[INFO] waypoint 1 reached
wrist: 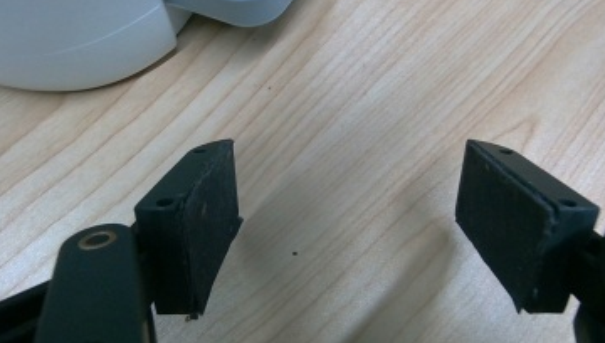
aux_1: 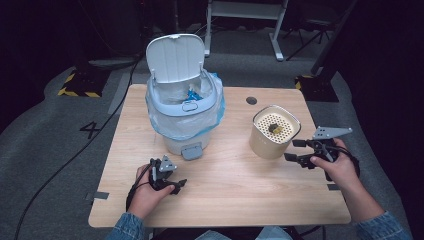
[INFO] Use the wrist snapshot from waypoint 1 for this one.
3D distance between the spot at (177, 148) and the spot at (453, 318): 98 millimeters
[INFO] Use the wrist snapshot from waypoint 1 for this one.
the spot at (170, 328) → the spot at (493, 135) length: 116 millimeters
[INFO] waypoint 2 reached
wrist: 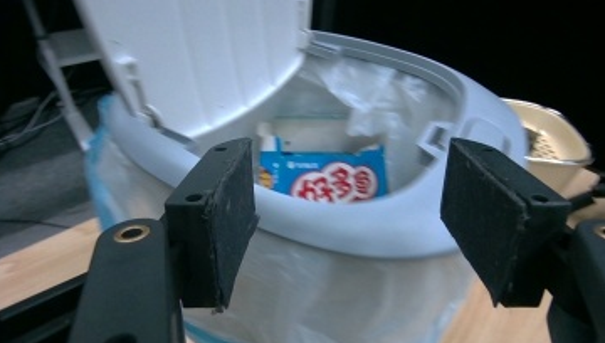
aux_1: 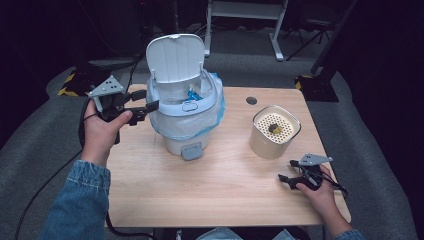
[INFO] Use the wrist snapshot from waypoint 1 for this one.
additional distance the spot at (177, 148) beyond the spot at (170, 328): 21 millimeters
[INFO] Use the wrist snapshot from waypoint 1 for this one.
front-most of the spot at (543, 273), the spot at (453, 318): The spot at (543, 273)
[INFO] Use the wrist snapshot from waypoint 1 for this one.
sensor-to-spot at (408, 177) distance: 115 millimeters
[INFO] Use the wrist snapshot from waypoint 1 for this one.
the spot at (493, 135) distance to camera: 120 millimeters
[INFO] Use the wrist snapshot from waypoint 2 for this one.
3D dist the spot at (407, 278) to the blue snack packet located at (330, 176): 169 millimeters
